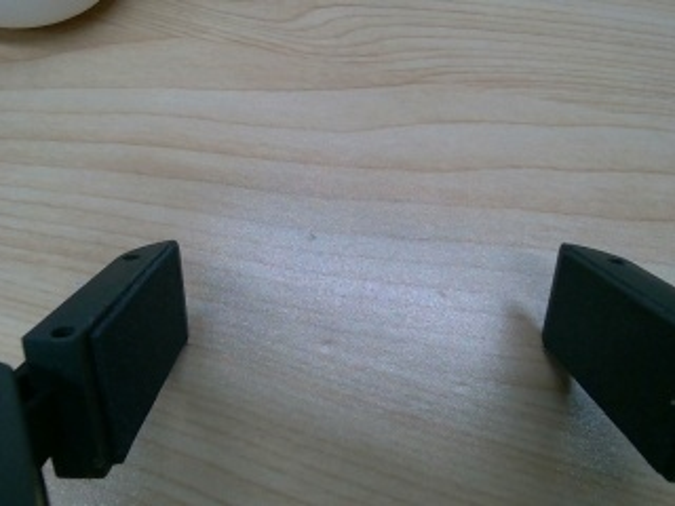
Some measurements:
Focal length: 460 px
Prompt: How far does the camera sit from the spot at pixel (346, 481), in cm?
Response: Roughly 8.7 cm from the viewpoint.

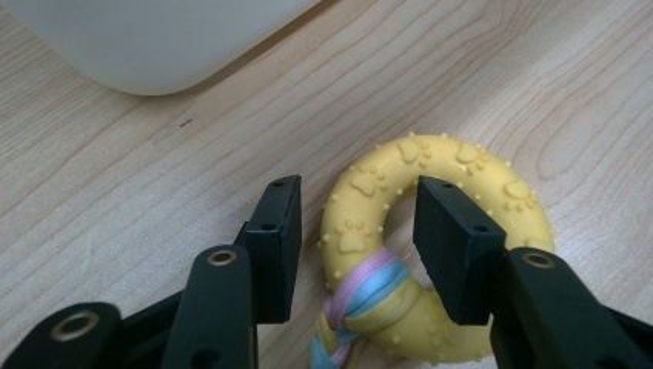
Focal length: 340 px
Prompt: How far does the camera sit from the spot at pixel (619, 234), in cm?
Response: Roughly 11.7 cm from the viewpoint.

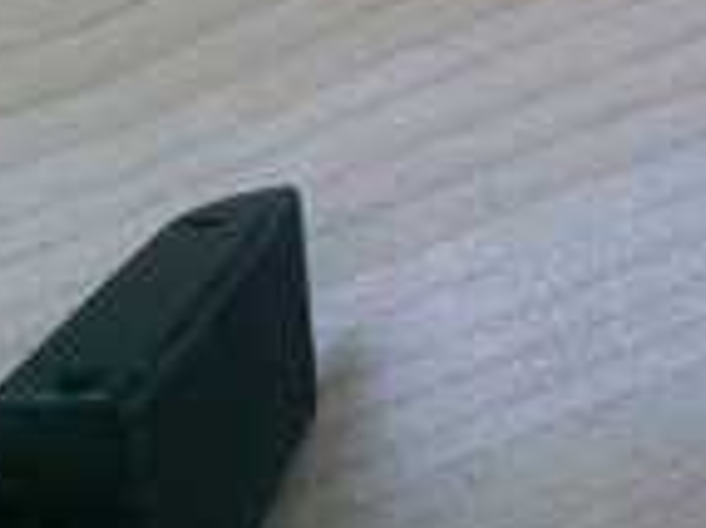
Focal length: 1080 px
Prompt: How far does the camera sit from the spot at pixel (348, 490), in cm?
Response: Roughly 10.6 cm from the viewpoint.

